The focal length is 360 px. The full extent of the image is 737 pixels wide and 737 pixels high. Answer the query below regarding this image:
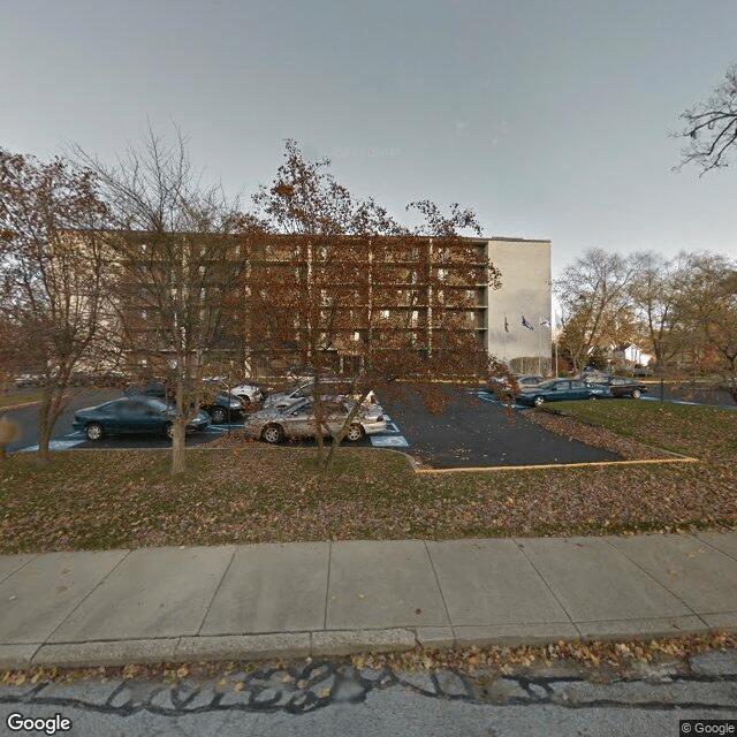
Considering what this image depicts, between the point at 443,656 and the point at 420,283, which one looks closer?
the point at 443,656

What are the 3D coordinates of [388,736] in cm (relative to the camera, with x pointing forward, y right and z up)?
(228, 13, -232)

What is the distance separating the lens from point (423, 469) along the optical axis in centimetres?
739

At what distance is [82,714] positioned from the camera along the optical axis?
2467mm

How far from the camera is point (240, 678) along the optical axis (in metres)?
2.74

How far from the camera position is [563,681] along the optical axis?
8.80 feet

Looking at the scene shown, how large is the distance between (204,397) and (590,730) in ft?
24.3

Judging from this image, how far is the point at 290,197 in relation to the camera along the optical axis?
226 inches

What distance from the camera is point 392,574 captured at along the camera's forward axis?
3873mm

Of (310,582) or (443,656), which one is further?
(310,582)

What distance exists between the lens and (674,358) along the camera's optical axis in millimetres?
20016

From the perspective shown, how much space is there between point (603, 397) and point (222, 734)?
80.9ft

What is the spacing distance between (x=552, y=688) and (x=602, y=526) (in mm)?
2872

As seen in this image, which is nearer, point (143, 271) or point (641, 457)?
point (143, 271)

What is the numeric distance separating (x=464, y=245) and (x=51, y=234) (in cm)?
737

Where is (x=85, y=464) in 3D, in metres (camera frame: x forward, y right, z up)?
(7.70, -6.02, -2.05)

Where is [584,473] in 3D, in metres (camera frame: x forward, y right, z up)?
(6.78, 4.05, -1.98)

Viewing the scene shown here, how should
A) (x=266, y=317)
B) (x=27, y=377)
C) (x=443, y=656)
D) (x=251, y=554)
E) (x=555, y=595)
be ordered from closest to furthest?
1. (x=443, y=656)
2. (x=555, y=595)
3. (x=251, y=554)
4. (x=266, y=317)
5. (x=27, y=377)

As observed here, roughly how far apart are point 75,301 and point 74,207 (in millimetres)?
1661

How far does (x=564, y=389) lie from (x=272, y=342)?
64.2ft

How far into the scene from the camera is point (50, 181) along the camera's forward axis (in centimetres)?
652

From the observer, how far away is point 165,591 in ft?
12.0

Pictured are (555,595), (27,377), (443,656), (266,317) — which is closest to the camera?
(443,656)
